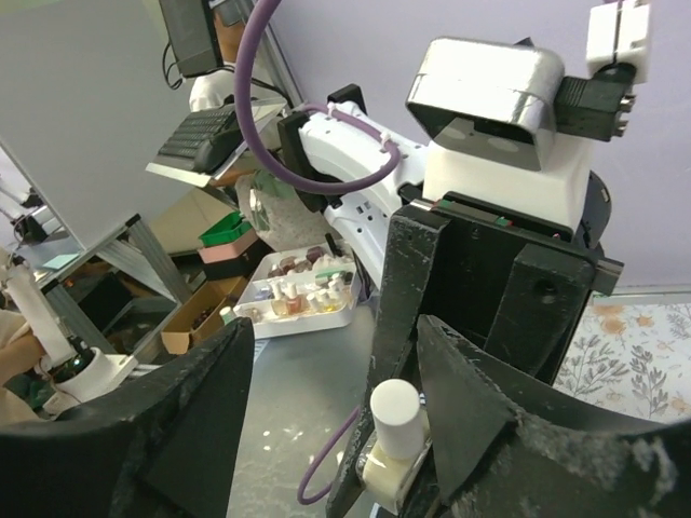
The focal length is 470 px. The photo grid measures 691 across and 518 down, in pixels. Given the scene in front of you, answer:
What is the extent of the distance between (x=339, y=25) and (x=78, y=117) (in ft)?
6.06

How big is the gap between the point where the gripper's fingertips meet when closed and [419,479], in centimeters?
6.7

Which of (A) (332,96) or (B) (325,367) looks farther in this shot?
(B) (325,367)

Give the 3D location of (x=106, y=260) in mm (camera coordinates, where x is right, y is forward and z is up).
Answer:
(-1298, 2498, -9)

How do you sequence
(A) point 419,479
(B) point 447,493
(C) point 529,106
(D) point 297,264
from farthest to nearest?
(D) point 297,264
(A) point 419,479
(C) point 529,106
(B) point 447,493

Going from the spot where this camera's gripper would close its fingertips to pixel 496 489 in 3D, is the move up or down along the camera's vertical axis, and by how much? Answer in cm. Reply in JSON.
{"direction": "down", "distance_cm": 1.7}

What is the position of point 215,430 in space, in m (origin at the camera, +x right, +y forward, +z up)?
(-0.029, 0.102, -0.038)

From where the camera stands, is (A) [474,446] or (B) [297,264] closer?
(A) [474,446]

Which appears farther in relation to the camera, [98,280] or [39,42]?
[98,280]

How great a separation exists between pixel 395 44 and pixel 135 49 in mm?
2092

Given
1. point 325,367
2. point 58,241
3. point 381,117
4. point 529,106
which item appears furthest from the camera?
point 58,241

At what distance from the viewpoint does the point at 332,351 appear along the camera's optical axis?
821 mm

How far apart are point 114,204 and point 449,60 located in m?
2.35

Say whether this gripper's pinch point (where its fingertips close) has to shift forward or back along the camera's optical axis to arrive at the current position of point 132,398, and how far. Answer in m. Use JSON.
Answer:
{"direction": "back", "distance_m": 0.070}

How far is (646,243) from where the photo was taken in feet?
2.29

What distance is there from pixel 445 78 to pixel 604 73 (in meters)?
0.04

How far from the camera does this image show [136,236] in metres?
2.31

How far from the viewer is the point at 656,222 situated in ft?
2.21

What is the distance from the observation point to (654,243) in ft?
2.27

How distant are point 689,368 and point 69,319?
212.5 centimetres

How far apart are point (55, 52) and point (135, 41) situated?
0.40m

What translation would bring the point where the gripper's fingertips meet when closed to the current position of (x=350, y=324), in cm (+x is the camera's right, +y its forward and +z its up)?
(1.2, 71.9, -10.1)

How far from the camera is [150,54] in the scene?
2.34 metres

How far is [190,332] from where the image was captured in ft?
7.24

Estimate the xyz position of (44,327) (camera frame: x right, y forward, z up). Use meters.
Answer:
(-0.599, 0.909, -0.136)

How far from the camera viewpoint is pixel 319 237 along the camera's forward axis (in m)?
1.09

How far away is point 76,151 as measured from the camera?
204.9cm
